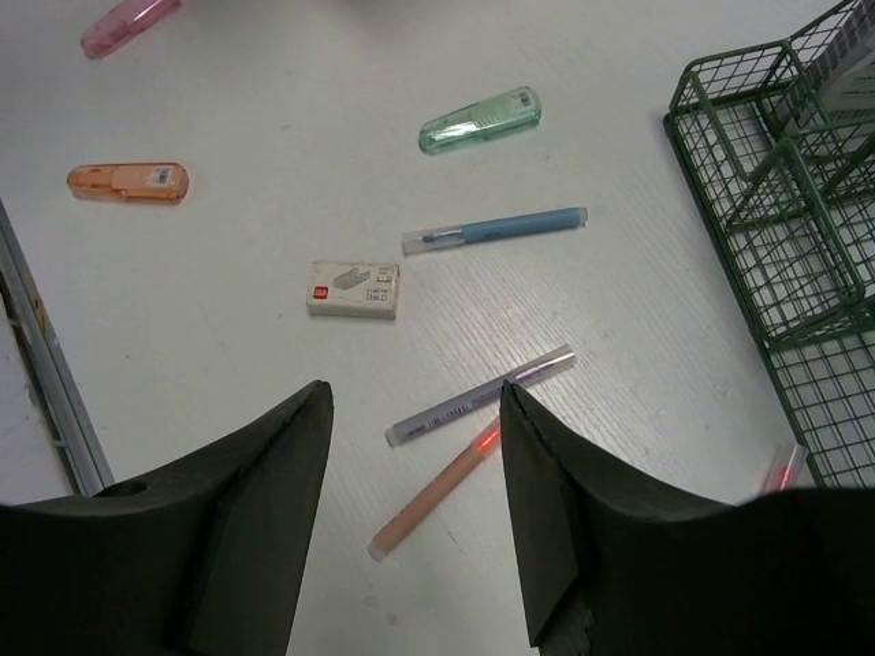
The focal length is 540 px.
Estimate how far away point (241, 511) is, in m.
0.081
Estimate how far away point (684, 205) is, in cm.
34.7
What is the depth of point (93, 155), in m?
0.391
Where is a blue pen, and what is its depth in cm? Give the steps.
Pixel: (557, 219)
Edge pixels: (403, 244), (586, 215)
Apparent size = √((586 - 403)² + (244 - 215)²) = 185 px
Physical size ≈ 11.9 cm
Distance = focal length · physical size / apparent size = 540 · 11.9 / 185 = 34.7 cm
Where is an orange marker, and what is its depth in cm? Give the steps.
Pixel: (141, 183)
Edge pixels: (67, 183), (187, 183)
Apparent size = 187 - 67 = 120 px
Physical size ≈ 8.8 cm
Distance = focal length · physical size / apparent size = 540 · 8.8 / 120 = 39.6 cm
